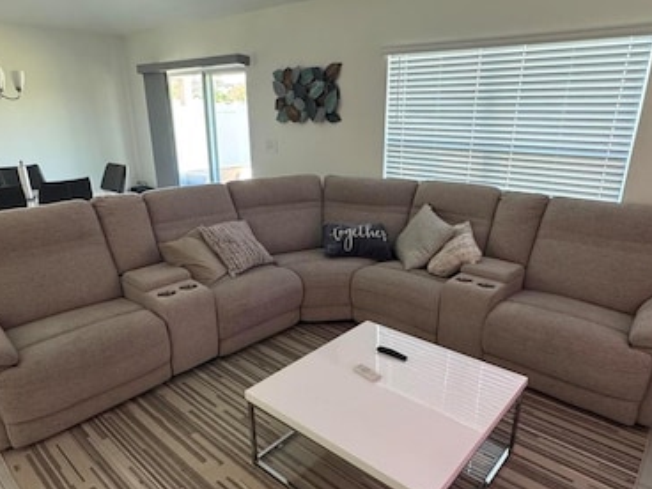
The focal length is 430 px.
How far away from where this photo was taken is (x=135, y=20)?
4969 millimetres

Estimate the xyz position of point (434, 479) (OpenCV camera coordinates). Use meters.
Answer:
(0.34, 0.73, 1.28)

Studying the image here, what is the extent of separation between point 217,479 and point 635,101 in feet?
10.1

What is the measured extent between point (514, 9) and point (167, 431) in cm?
330

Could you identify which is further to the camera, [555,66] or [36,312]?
[555,66]

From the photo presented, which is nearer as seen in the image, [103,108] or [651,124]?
[651,124]

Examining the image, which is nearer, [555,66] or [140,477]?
[140,477]

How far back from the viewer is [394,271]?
9.73ft

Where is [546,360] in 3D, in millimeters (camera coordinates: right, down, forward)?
(1162, 625, 2227)

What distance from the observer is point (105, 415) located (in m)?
2.21

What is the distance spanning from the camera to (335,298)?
10.2 ft

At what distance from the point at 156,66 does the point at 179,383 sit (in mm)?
4365

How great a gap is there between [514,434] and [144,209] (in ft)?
8.34

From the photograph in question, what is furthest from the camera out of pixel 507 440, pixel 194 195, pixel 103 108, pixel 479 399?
pixel 103 108

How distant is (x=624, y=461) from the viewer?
6.19 feet

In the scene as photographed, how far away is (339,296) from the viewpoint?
311cm

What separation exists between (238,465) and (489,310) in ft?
5.19

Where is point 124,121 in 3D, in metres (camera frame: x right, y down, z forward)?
(-2.85, -1.70, 6.24)

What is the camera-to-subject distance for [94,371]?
2.09 m

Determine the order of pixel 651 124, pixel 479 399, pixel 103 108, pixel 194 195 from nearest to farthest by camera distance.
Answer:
pixel 479 399
pixel 651 124
pixel 194 195
pixel 103 108

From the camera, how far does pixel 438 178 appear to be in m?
3.54

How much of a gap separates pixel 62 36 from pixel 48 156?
1464mm

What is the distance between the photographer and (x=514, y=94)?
10.0 feet
